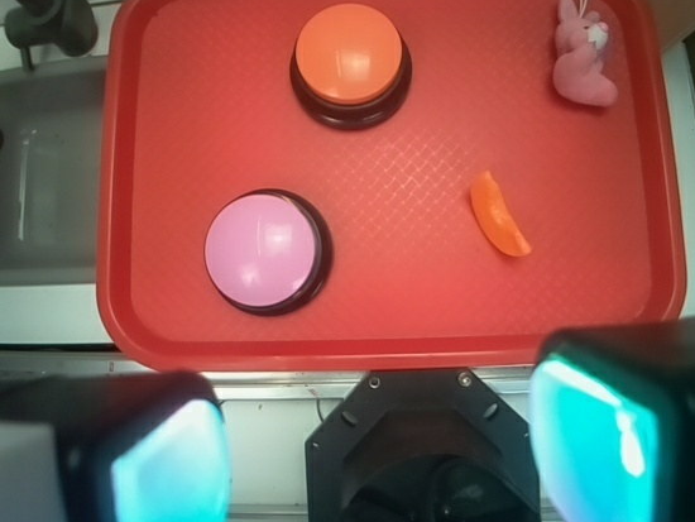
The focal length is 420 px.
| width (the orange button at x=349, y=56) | 7.1 centimetres. |
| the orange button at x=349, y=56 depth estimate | 27.2 centimetres. |
